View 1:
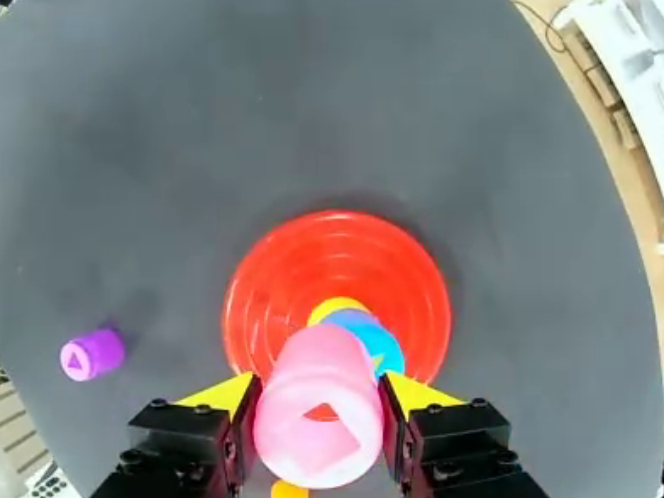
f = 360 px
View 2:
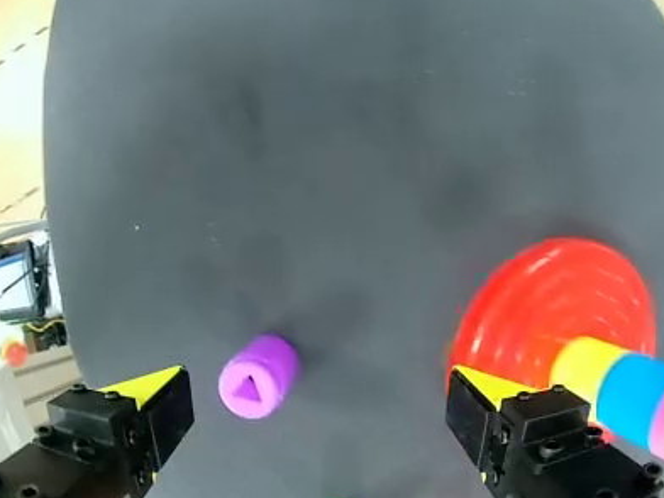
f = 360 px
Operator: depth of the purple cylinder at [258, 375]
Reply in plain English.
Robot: Close to 15.6 cm.
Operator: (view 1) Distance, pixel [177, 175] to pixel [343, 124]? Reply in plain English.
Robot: It's about 14.0 cm.
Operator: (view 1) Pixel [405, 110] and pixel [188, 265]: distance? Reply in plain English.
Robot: About 21.6 cm.
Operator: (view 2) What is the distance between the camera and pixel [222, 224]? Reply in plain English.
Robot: 21.5 cm from the camera.
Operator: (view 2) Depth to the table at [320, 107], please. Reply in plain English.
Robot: 21.6 cm, roughly.
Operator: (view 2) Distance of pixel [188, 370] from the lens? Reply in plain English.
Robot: It's 21.2 cm away.
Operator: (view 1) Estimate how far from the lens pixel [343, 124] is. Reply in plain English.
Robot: About 27.7 cm from the camera.
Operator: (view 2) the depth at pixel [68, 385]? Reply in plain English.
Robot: It's about 37.6 cm away.
